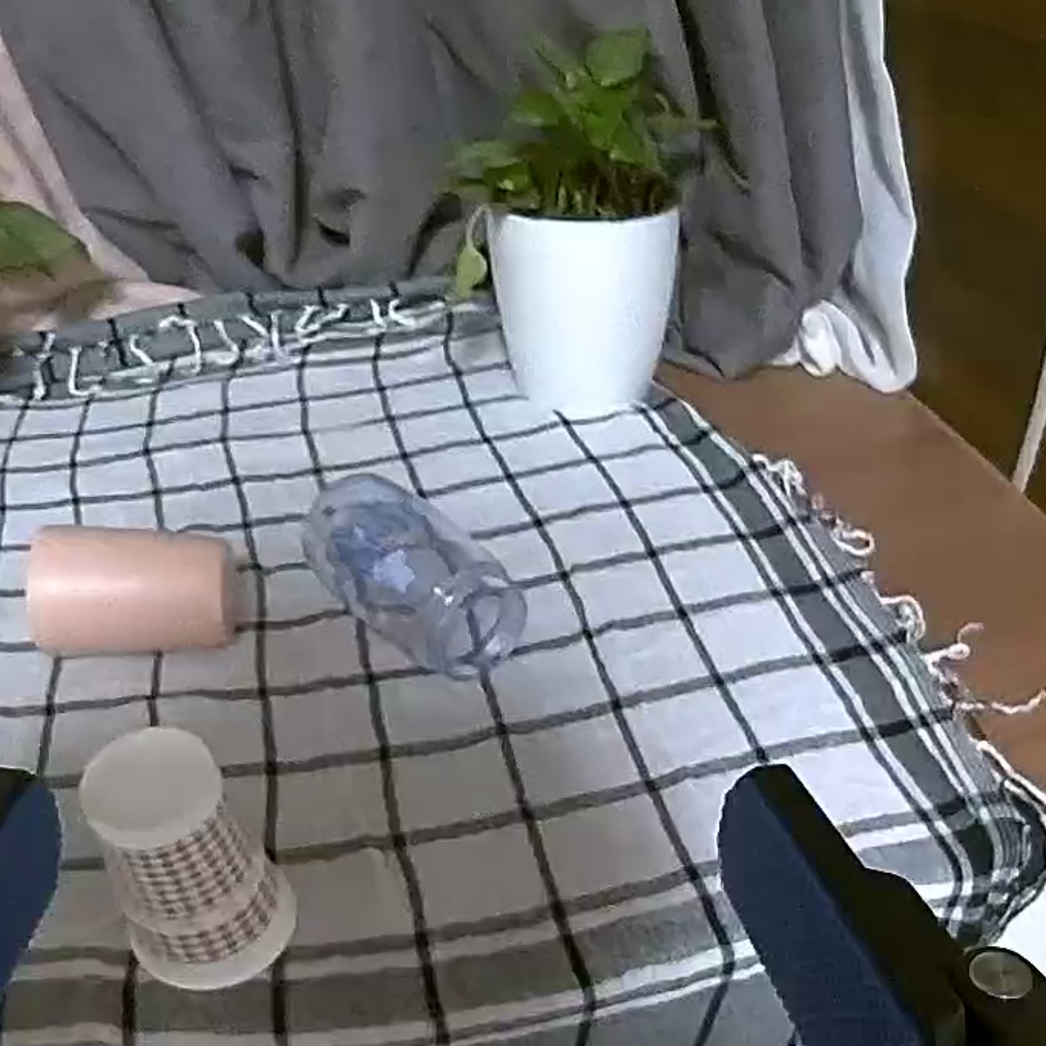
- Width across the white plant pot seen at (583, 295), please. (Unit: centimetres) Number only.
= 12.2
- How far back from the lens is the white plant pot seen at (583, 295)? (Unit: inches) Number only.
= 24.4
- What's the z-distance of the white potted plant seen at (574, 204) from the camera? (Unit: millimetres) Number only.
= 628
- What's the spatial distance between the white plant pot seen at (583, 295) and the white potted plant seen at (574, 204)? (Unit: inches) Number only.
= 2.7
